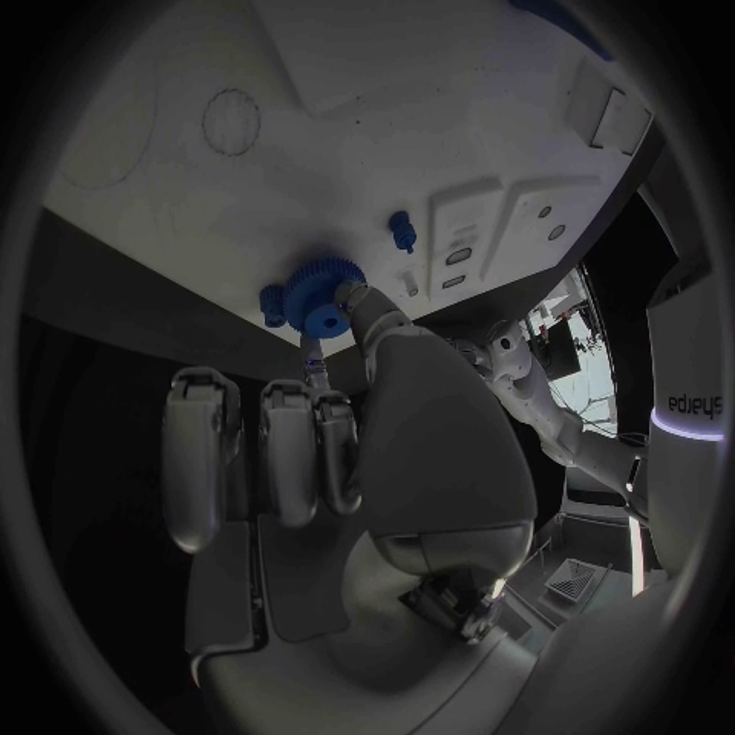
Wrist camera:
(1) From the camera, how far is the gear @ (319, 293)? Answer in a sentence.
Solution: From the viewpoint of this photo, the gear @ (319, 293) is 13.7 centimeters away.
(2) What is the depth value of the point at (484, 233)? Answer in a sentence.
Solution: The point at (484, 233) has a depth from the camera of 13.5 centimeters.
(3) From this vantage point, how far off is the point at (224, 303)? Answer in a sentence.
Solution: The picture puts the point at (224, 303) at a depth of 13.3 centimeters.
